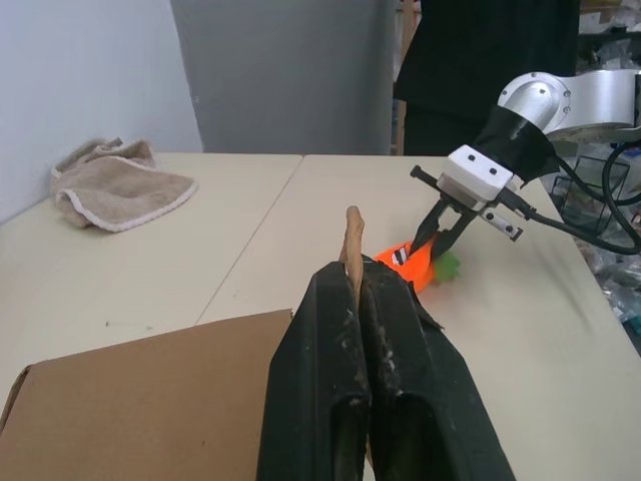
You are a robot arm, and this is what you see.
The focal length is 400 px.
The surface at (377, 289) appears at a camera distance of 7.3cm.
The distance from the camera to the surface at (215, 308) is 40.6cm.
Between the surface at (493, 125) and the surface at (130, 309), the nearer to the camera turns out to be the surface at (493, 125).
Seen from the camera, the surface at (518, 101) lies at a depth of 32.6cm.
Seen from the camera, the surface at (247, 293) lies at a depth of 42.2cm.
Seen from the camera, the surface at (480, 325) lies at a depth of 36.1cm.
